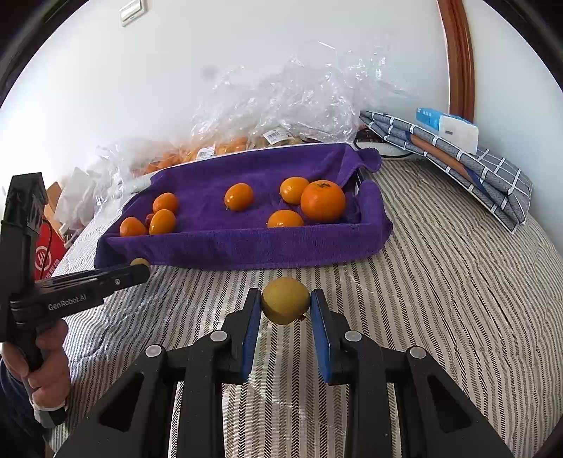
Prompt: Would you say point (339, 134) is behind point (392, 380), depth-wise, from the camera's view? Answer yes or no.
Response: yes

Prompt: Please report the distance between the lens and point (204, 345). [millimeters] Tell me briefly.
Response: I'd estimate 70 millimeters.

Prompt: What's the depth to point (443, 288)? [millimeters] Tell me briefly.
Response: Looks like 140 millimeters.

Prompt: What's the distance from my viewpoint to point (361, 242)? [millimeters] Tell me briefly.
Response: 161 millimeters from the camera.

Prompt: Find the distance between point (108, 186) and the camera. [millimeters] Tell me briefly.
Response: That's 349 millimeters.

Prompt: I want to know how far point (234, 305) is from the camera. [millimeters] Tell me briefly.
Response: Maybe 165 millimeters.

